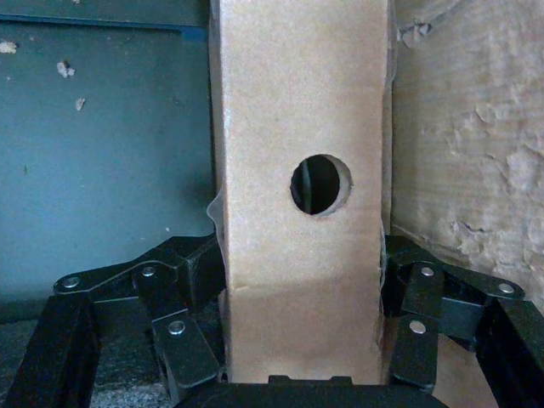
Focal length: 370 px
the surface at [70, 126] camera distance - 219 mm
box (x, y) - [303, 110]
